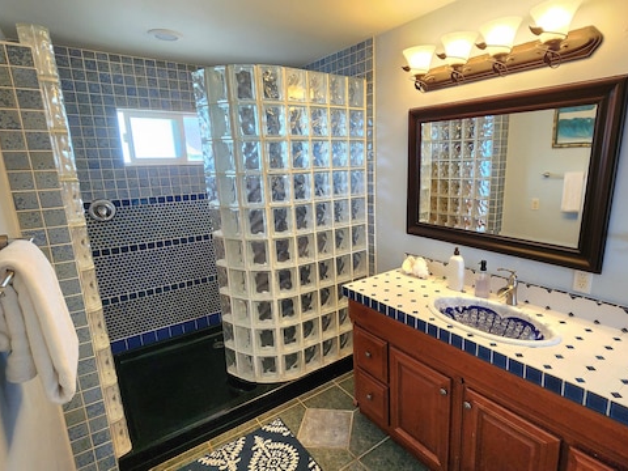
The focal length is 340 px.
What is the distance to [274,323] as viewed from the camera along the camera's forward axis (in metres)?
2.20

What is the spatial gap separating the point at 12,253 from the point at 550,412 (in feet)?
5.18

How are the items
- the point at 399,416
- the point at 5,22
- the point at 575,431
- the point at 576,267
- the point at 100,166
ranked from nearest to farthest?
the point at 575,431 → the point at 576,267 → the point at 399,416 → the point at 5,22 → the point at 100,166

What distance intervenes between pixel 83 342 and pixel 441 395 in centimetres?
157

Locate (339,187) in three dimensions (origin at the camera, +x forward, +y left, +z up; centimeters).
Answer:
(225, -18, 32)

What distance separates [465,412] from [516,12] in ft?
5.64

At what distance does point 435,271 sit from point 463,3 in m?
1.40

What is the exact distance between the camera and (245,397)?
7.17 feet

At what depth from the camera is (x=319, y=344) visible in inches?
92.9

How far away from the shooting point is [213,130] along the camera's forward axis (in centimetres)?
205

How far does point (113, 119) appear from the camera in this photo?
2668 millimetres

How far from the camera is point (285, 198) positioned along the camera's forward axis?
207 cm

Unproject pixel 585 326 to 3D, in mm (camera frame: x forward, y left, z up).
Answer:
(1279, -1108, -371)

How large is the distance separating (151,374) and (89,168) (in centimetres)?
154

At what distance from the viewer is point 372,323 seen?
5.79ft

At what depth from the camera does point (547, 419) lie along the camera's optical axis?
3.49 feet

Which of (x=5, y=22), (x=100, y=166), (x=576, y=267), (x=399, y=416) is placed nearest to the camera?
(x=576, y=267)

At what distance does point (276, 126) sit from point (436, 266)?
1.23 metres

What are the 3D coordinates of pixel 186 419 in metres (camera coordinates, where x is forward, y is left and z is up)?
(2.08, 0.72, -1.06)

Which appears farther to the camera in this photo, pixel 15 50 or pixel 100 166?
pixel 100 166

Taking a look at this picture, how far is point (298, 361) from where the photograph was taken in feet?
7.59

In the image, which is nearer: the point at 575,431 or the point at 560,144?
the point at 575,431
